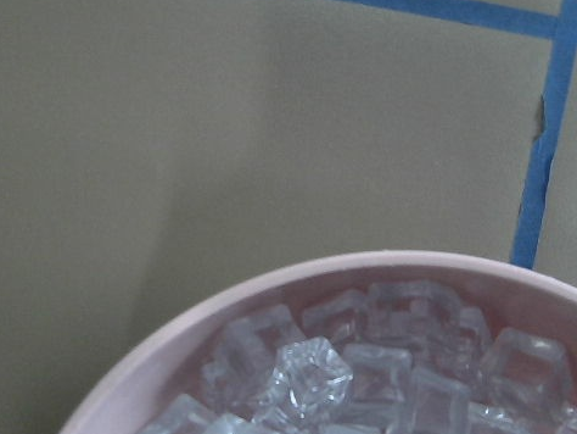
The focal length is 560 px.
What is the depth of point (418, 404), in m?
0.186
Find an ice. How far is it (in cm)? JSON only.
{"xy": [525, 367], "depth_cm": 18.8}
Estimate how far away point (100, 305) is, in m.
0.233
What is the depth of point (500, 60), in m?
0.232
